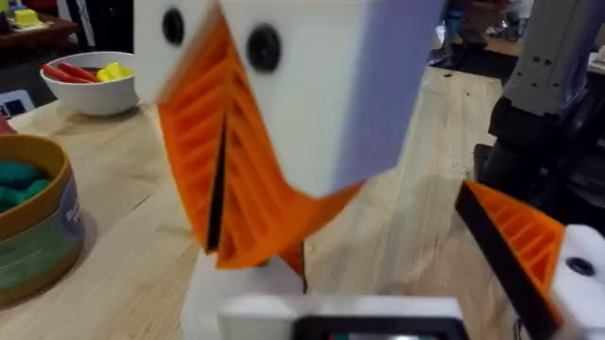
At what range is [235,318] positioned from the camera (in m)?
0.099

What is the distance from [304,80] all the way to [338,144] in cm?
1.5

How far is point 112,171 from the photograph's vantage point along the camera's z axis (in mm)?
454

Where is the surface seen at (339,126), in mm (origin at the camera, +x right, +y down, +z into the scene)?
(8, -10, 73)

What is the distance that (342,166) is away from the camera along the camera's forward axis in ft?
0.253

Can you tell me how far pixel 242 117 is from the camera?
0.334ft

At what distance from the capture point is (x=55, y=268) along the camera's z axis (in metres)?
0.307

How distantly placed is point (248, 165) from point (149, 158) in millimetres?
428

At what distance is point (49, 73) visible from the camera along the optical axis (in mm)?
531

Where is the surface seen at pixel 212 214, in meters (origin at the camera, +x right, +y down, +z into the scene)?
(-0.033, 0.015, 0.128)

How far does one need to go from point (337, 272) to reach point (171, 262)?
0.549 feet

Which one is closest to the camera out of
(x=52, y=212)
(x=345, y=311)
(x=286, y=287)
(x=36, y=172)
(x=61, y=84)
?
(x=345, y=311)

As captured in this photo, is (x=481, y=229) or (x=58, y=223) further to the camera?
(x=58, y=223)

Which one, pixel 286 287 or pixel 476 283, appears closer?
pixel 286 287

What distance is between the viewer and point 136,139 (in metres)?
0.521

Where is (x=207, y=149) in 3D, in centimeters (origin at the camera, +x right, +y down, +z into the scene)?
(-3.3, -0.8, 12.1)

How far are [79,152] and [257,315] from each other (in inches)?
19.38

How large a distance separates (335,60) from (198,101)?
62mm

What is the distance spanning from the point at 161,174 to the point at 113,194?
6.1 centimetres

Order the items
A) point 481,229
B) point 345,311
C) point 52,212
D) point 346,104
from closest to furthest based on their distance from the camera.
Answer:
1. point 346,104
2. point 345,311
3. point 481,229
4. point 52,212

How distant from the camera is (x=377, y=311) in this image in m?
0.098

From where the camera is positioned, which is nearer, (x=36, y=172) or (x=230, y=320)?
(x=230, y=320)

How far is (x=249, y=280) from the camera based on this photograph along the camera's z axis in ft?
0.382
